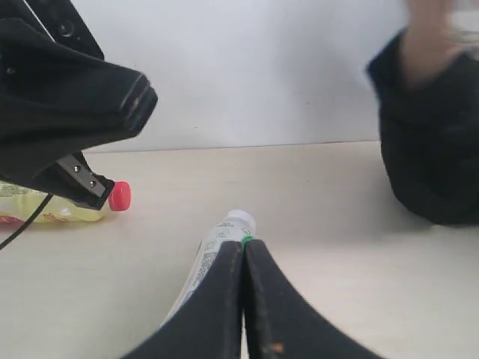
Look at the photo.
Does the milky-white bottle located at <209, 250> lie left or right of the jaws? left
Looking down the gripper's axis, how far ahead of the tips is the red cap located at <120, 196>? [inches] 13.8 in
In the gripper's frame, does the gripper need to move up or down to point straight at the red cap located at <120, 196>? down
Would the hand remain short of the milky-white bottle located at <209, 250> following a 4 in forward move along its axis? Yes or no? yes
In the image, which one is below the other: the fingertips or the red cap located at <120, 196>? the fingertips
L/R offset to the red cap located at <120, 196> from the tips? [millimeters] 155 mm to the left
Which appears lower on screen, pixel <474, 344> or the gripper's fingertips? pixel <474, 344>
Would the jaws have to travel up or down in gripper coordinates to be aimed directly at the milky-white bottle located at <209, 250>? down
